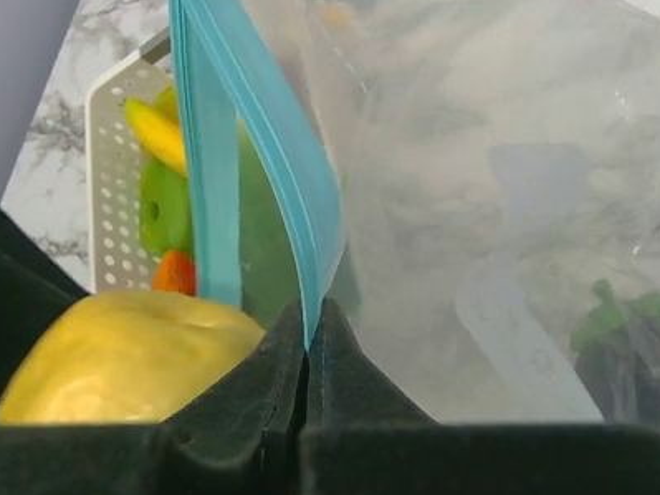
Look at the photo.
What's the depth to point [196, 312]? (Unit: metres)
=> 0.153 m, roughly.
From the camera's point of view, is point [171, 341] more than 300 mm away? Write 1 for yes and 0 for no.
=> 0
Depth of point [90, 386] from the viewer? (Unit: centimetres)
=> Its depth is about 13.0 cm.
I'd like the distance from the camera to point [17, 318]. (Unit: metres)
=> Point [17, 318] sits about 0.193 m away.
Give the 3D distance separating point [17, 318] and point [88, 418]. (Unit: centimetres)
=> 8.1 cm
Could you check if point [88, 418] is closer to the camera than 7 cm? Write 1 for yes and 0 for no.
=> 0
